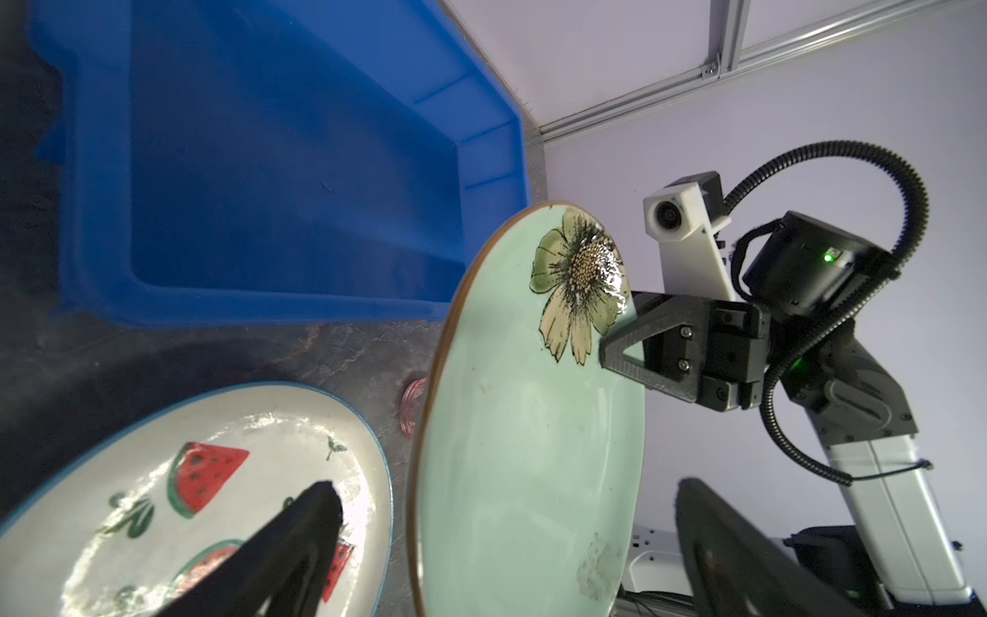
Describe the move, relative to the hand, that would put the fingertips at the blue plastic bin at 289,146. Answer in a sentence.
The hand-frame displacement from the fingertips to the blue plastic bin is 15.2 cm left, 6.9 cm up and 21.9 cm forward.
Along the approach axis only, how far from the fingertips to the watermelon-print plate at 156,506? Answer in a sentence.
In the gripper's forward direction, the gap from the tips to the watermelon-print plate at 156,506 measures 4.7 cm.
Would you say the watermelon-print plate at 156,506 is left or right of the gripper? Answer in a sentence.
With respect to the fingers, the watermelon-print plate at 156,506 is located on the left.
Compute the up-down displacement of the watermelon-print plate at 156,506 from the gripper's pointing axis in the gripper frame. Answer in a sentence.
In end-effector coordinates, the vertical delta from the gripper's pointing axis to the watermelon-print plate at 156,506 is 6.6 cm down.
